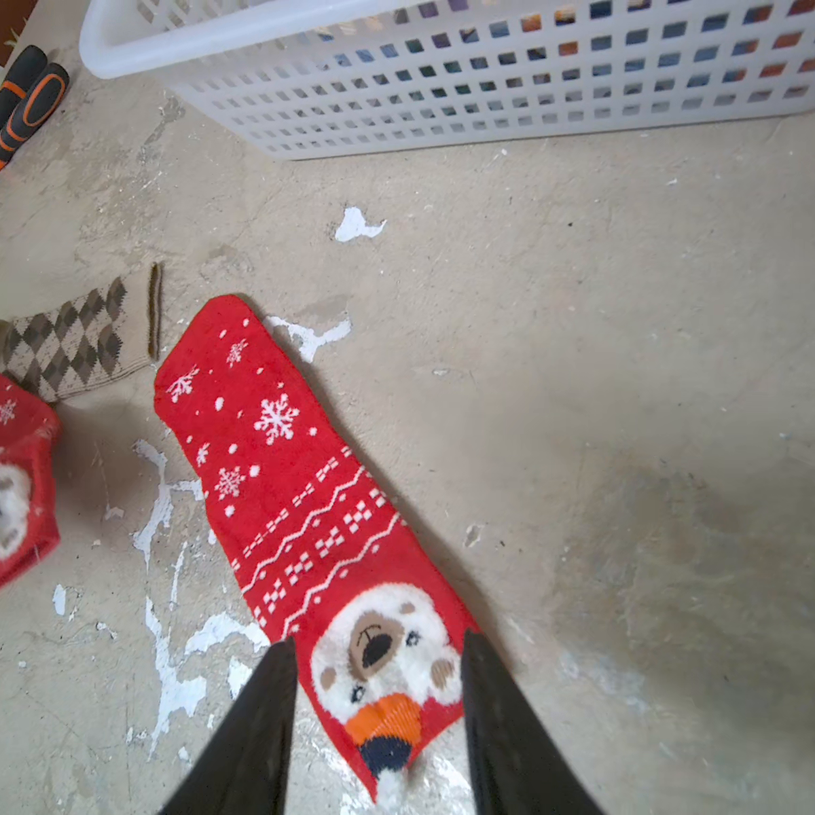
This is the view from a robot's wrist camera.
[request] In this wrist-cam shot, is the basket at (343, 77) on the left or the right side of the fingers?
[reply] Left
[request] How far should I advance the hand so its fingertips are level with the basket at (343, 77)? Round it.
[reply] About 17 centimeters
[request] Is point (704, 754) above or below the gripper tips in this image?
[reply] Below
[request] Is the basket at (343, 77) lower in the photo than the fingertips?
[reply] No
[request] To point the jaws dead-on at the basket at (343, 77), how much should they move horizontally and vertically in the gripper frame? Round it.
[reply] Left by 1 centimeter; up by 12 centimeters
